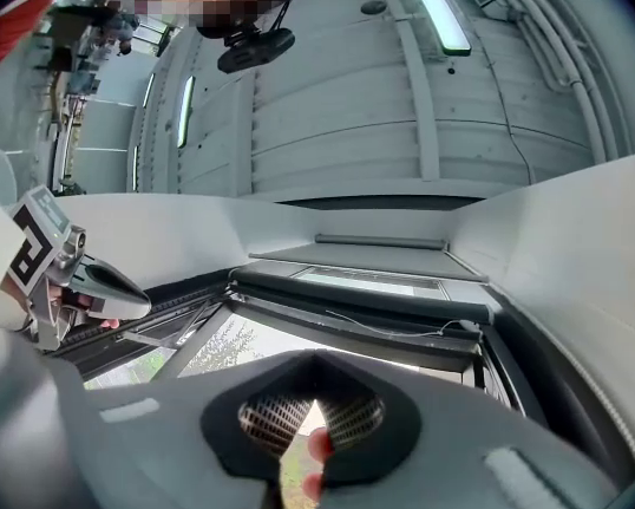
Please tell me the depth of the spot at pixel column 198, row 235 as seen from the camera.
46.1 cm
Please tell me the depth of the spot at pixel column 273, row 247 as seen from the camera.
77.6 cm
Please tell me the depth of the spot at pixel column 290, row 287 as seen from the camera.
45.1 cm
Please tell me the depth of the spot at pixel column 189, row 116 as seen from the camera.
209.3 cm
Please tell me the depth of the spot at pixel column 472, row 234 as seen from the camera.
50.2 cm
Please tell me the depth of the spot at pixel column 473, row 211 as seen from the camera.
48.7 cm
